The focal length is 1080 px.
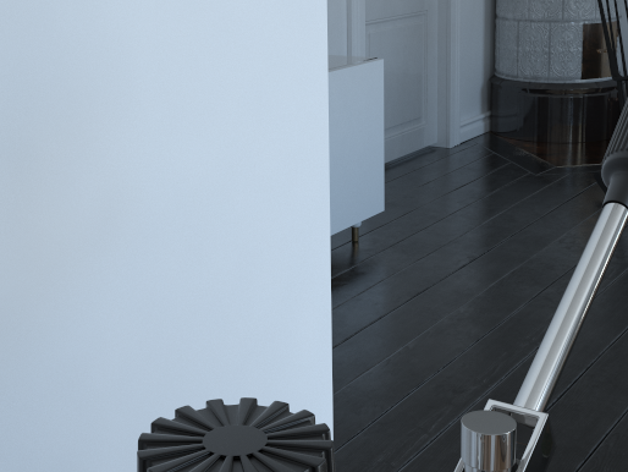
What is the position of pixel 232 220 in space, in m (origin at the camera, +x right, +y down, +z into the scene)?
(-0.05, -0.01, 0.60)

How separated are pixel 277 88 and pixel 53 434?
0.23 m

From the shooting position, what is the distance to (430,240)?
14.3 ft

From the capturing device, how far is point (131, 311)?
0.54 m

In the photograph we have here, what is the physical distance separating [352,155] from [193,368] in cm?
350

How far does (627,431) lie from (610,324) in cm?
73

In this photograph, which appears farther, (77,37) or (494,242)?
(494,242)

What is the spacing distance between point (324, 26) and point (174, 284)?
19 centimetres

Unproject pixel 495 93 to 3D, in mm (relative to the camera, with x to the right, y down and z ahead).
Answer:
(1057, -833, 6292)

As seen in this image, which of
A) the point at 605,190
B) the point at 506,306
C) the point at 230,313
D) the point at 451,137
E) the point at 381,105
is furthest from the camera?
the point at 451,137

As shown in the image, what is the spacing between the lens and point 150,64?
1.72 ft

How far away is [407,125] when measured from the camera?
5737 millimetres

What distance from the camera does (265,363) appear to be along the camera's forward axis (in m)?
0.65

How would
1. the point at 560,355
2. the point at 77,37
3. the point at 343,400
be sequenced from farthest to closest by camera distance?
1. the point at 343,400
2. the point at 77,37
3. the point at 560,355

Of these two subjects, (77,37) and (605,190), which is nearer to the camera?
(77,37)

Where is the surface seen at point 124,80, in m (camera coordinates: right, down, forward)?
(-0.09, -0.07, 0.51)

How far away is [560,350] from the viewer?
291mm

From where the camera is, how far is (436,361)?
321 cm

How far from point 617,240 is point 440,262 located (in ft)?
12.4

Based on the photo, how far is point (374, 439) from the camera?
2.75 meters

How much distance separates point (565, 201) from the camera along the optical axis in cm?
490

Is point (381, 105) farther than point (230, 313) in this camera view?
Yes

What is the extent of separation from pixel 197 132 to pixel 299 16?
11cm
